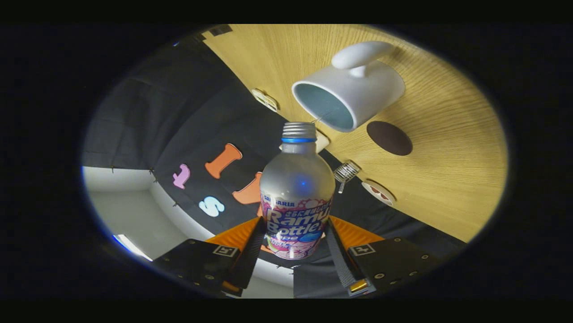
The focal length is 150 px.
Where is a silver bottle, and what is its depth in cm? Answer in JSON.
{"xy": [297, 188], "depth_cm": 10.0}
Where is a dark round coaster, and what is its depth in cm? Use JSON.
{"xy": [389, 137], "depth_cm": 22.5}
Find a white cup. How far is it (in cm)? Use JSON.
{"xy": [354, 89], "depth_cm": 8.5}
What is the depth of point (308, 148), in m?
0.110
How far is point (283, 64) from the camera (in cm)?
24.6
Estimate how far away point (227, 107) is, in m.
0.848
